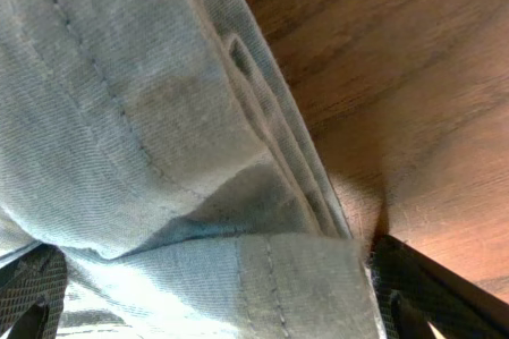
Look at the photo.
How far is the garment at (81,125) from where the fingertips are (mm)? A rough figure will do. -> About 51 mm.
